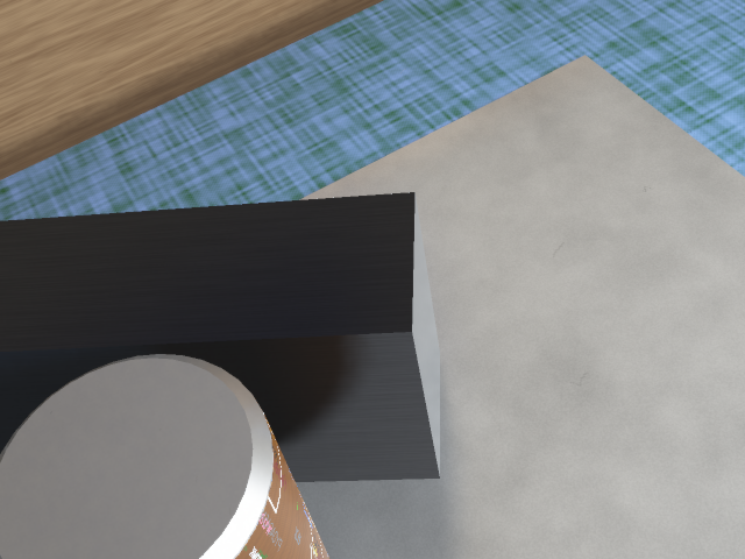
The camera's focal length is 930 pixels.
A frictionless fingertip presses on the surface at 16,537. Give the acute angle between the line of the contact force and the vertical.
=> 0 deg
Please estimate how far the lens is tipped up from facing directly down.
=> 40 deg
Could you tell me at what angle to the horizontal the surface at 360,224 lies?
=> 0 deg
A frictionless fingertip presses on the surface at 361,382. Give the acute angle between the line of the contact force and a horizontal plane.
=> 0 deg
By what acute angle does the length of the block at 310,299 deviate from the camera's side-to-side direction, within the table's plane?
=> 3 deg
